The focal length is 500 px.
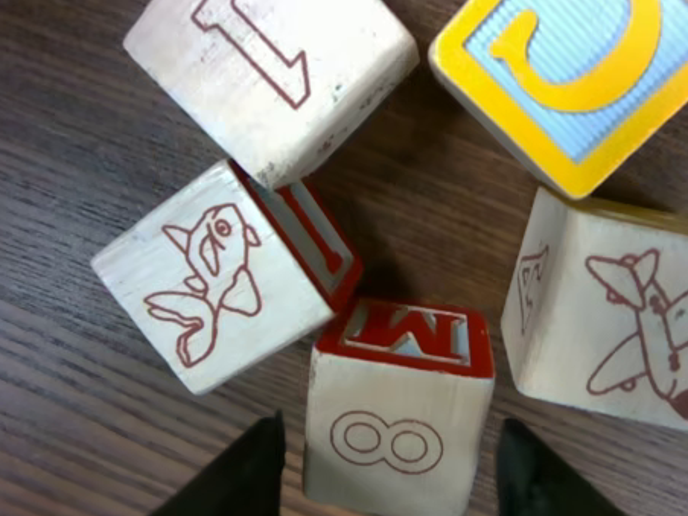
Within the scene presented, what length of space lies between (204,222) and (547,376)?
0.189ft

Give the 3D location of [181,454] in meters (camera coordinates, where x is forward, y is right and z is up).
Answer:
(0.130, -0.041, -0.050)

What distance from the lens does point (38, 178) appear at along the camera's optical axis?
11.6 cm

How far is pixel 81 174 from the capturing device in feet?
0.371

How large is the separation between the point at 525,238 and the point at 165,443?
102mm

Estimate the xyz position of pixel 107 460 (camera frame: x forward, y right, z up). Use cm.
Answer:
(13.5, -6.2, -5.3)

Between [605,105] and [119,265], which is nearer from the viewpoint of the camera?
[605,105]

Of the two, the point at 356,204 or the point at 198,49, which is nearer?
the point at 198,49

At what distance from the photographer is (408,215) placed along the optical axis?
10.1 cm

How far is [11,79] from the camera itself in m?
0.110

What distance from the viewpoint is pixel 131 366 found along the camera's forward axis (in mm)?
125

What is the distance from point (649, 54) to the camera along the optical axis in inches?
2.32

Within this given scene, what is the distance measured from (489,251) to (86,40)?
0.303 feet

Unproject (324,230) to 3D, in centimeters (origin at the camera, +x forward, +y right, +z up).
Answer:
(9.5, -0.3, 0.5)

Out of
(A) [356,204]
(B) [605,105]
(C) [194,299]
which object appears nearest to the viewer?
(B) [605,105]

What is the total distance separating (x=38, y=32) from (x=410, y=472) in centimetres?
11.3

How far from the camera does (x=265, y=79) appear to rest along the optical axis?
0.069m

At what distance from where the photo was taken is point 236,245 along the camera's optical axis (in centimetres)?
7.8

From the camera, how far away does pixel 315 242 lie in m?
0.088

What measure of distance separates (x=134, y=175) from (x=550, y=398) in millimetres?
94

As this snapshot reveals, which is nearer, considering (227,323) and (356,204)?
(227,323)

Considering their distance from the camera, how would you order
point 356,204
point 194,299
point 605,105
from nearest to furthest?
point 605,105, point 194,299, point 356,204
